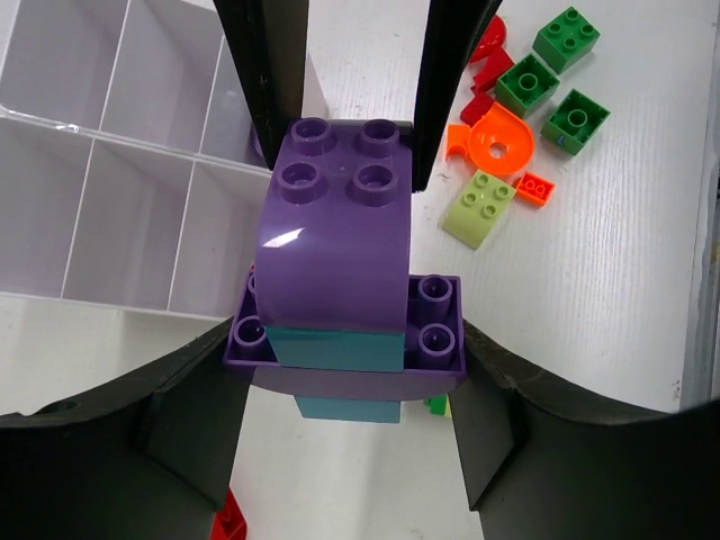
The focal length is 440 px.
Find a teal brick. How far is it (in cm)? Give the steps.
Location: (313, 407)
Edges: (299, 407), (400, 413)
Span in the image = √((400 − 299)² + (413 − 407)²) = 101 px
Actual span ≈ 3.3 cm
Depth = focal length × actual span ÷ span in the image = 440 × 3.3 ÷ 101 = 14.4 cm
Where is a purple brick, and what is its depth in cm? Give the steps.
Location: (333, 236)
Edges: (261, 221), (410, 227)
Span in the image = √((410 − 261)² + (227 − 221)²) = 149 px
Actual span ≈ 3.1 cm
Depth = focal length × actual span ÷ span in the image = 440 × 3.1 ÷ 149 = 9.2 cm
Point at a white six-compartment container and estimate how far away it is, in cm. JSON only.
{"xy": [133, 174], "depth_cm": 28.4}
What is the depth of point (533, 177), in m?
0.322
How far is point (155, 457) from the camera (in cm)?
8.0
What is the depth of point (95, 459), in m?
0.062
